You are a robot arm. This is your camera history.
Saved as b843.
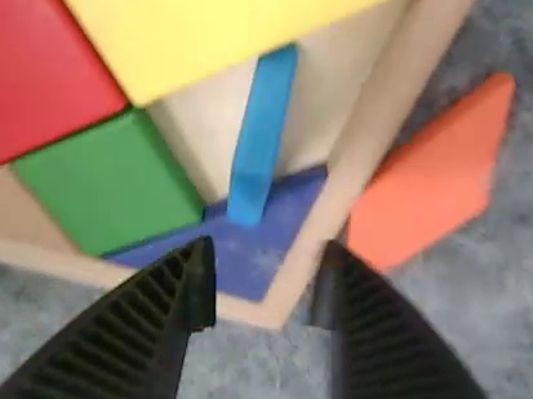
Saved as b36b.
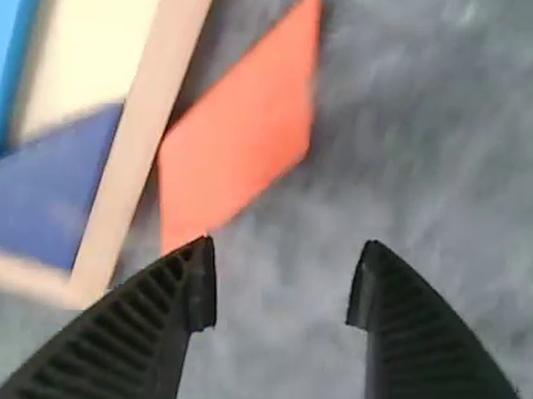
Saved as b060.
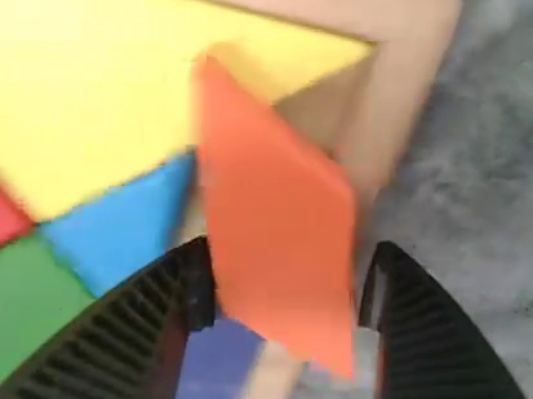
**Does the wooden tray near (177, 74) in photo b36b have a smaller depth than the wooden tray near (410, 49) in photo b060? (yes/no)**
No

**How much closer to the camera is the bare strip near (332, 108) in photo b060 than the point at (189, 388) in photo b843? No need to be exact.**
11 cm

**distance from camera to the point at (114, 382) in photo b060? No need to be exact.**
9 cm

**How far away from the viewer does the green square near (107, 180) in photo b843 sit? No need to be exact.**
15 cm

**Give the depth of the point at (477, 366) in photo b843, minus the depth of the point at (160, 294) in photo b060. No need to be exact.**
10 cm

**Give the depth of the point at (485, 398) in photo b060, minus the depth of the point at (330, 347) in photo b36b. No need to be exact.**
-9 cm

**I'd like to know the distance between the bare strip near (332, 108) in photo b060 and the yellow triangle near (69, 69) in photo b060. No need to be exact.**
5 cm

